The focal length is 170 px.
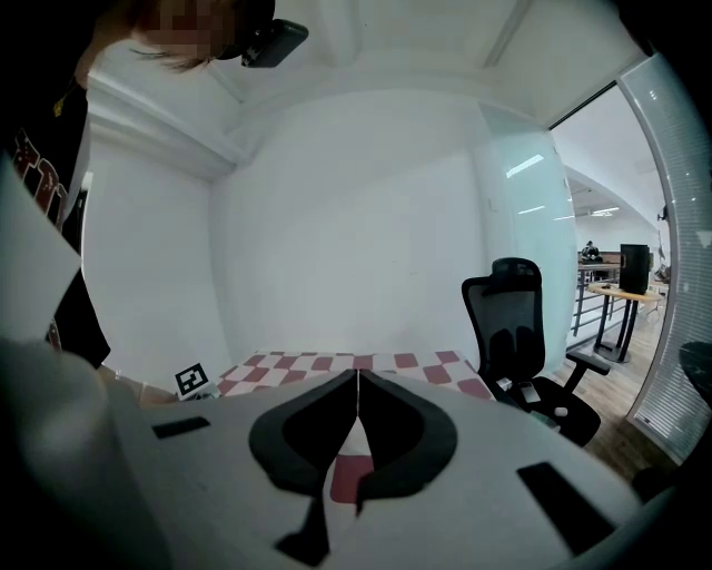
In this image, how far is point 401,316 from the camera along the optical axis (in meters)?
1.158

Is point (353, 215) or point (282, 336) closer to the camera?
point (353, 215)

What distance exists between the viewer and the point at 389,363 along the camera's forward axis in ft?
1.654

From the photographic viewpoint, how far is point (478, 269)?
1061 mm

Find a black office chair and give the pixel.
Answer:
[518,324]

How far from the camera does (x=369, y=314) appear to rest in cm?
118.1

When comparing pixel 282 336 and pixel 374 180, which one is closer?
pixel 374 180

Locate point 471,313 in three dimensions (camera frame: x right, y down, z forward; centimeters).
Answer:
(57.0, 15.0, 73.5)

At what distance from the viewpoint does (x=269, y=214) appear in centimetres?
118.9

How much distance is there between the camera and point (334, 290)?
1192 mm

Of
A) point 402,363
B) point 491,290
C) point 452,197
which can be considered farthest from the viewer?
point 452,197

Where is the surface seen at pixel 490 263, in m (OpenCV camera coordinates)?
(0.984, -0.146, 1.045)

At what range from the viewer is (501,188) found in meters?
0.964

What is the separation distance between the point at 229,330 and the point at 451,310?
1.924 m

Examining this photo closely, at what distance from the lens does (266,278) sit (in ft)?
4.090

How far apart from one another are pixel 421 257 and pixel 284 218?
3.427ft

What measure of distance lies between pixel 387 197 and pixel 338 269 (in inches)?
24.11

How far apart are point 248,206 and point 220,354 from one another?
1.388 metres
